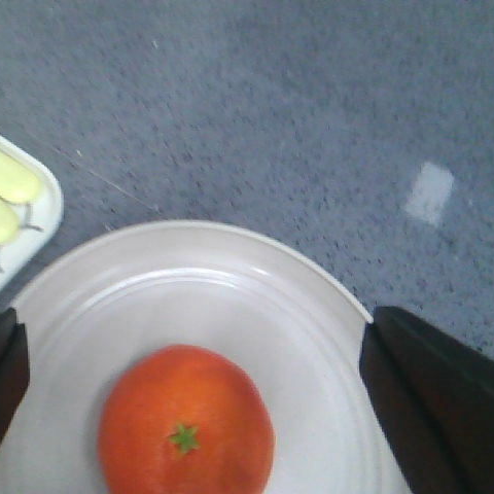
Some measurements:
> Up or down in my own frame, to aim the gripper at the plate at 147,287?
down
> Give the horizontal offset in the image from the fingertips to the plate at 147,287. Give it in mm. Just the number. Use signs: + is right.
-20
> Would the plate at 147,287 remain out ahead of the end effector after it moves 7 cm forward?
Yes
